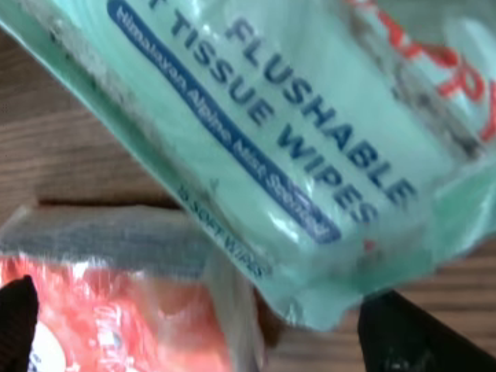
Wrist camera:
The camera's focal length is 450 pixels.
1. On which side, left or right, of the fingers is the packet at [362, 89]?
Right
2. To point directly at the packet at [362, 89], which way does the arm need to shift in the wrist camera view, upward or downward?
Up
